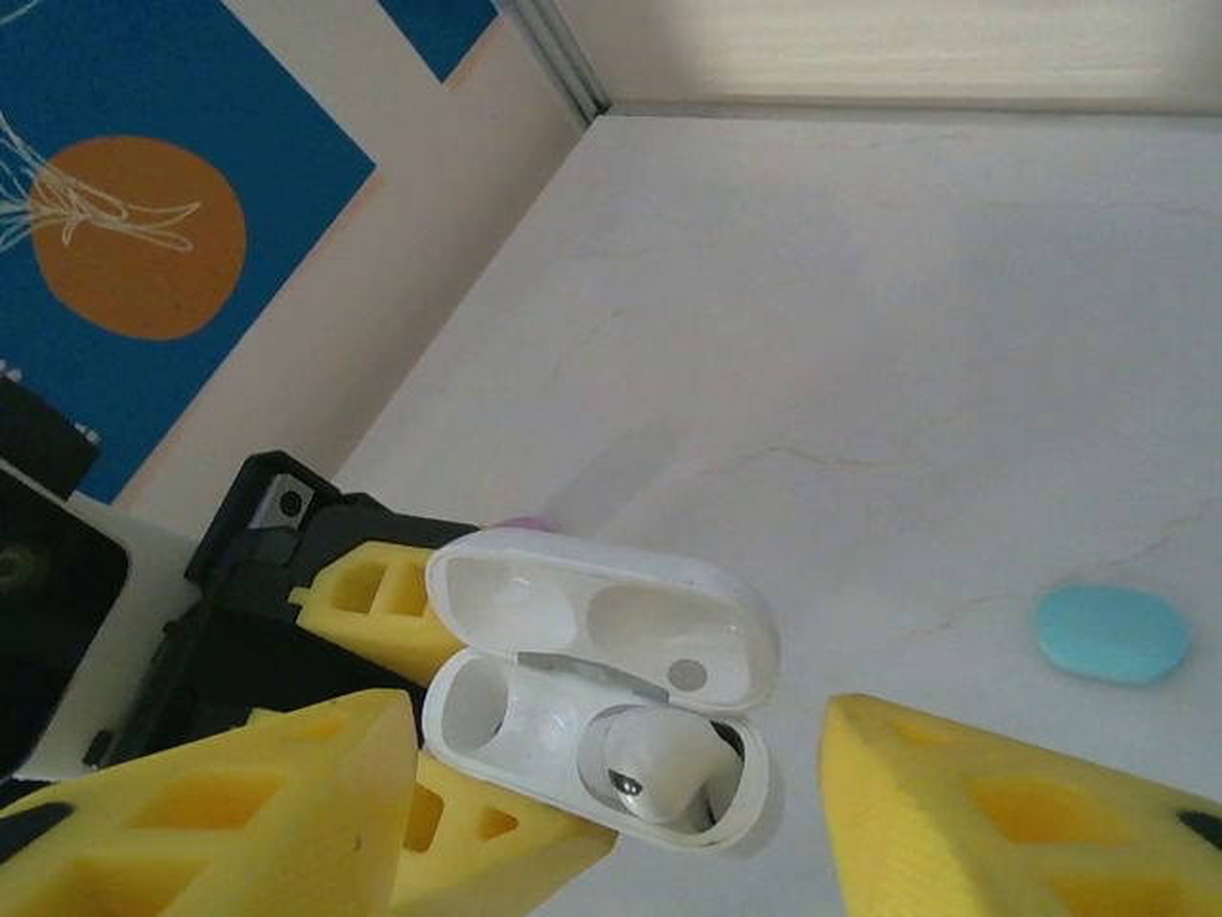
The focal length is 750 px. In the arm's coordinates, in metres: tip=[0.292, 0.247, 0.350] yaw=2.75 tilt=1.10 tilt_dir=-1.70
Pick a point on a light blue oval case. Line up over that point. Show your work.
Light blue oval case: at (1114, 633)
Spot straight below the gripper: (654, 745)
Gap right in the image ≈ 0.095 m
Gap up in the image ≈ 0.097 m
Image right, in the arm's axes = (cos(yaw), sin(yaw)) = (cos(2.75), sin(2.75)) = (-0.924, 0.382)
Image up, in the arm's axes = (-sin(yaw), cos(yaw)) = (-0.382, -0.924)
Move = gap right * image right + gap up * image up = 0.095 * (-0.924, 0.382) + 0.097 * (-0.382, -0.924) = (-0.125, -0.053) m
Target = tip + move = (0.292, 0.247) + (-0.125, -0.053) = (0.167, 0.194) m
Distance to move = sqrt((-0.125)^2 + (-0.053)^2) = 0.136 m
Lined up before moving (within 0.02 m)? 0.136 >= 0.02, so no
